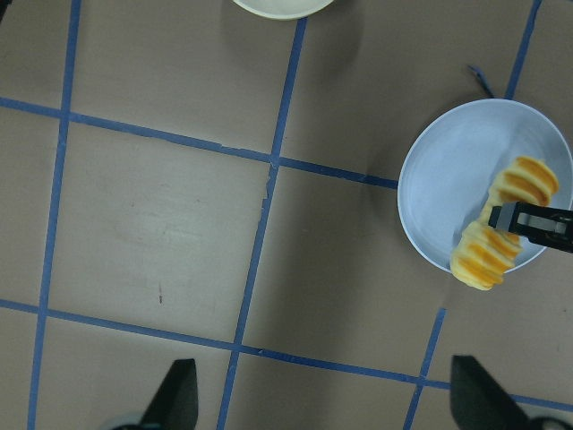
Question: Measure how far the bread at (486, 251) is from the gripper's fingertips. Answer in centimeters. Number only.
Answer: 34.3

